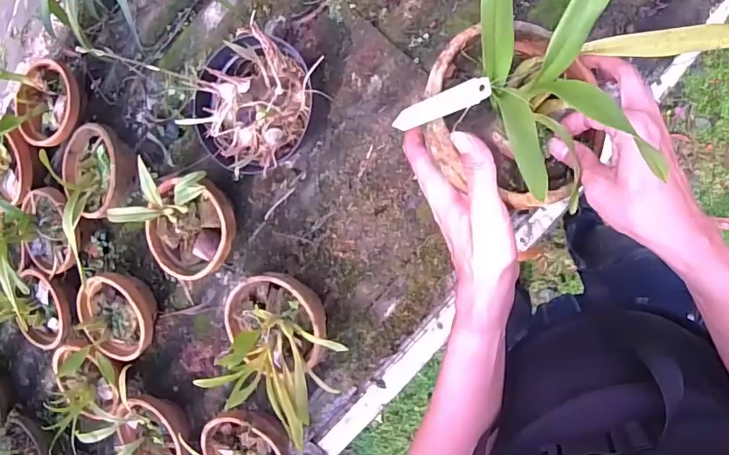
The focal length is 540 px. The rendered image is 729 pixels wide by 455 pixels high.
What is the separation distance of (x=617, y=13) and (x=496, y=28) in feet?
1.595

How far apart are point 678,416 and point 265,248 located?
2.072 feet

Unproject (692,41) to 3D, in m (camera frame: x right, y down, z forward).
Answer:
(0.215, -0.123, 0.294)

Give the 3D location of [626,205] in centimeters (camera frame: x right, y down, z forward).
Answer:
(17.4, -1.3, 33.0)

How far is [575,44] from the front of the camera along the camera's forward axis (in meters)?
0.297

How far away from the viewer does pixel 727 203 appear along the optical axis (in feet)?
3.944

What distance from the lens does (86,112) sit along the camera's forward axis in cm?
87.5

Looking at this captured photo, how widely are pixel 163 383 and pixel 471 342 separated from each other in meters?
0.720

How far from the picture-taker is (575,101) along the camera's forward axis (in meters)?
0.288

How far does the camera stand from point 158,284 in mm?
882

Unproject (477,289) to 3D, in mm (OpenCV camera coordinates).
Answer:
(80, 45, 382)

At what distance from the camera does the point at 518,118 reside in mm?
293

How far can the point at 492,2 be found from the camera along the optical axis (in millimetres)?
268

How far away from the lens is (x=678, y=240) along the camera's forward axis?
0.316 meters

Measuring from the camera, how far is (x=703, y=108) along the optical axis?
118.5 cm

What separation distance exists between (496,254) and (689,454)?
0.191 meters
